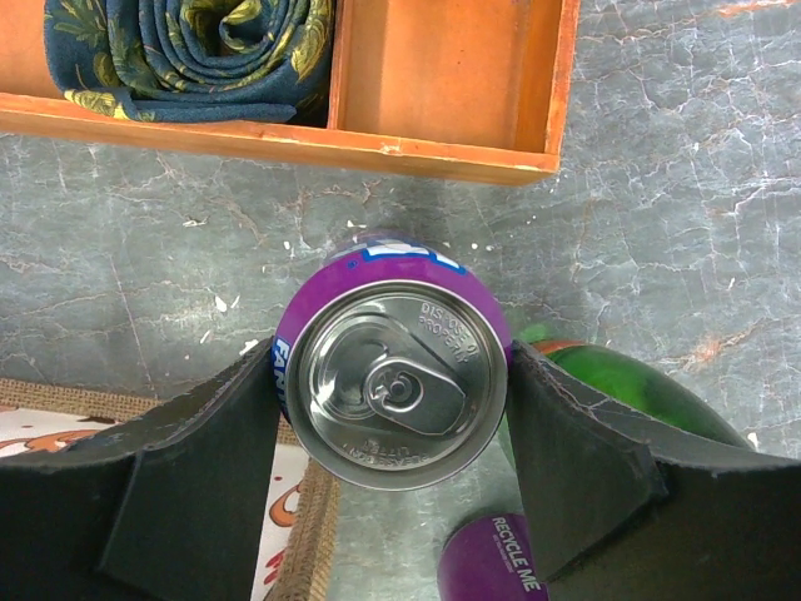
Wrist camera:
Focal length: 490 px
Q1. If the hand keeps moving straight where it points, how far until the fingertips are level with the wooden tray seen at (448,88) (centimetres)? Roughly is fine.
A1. 14

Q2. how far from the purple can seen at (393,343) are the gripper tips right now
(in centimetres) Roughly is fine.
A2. 3

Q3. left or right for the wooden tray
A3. right

